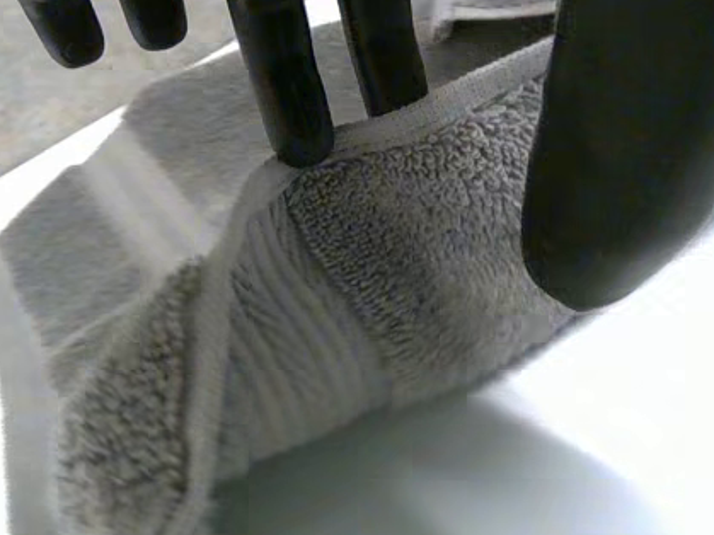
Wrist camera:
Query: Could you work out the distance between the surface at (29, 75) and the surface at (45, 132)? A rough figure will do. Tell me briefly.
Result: 54 mm
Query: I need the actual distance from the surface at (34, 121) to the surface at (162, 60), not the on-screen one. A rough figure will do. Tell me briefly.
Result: approx 141 mm
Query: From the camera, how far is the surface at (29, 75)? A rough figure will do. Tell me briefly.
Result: Looks like 623 mm.
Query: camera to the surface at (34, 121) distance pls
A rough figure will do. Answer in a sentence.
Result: Its depth is about 637 mm.
